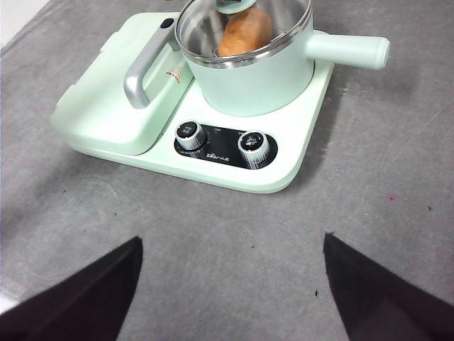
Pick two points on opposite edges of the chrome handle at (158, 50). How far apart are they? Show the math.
Actual size ≈ 12.2 cm
Edge pixels: (130, 102), (174, 22)
Size in the image = √((174 − 130)² + (102 − 22)²) = 91 px
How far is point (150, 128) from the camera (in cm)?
40.3
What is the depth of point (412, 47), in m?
0.46
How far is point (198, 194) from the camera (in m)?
0.42
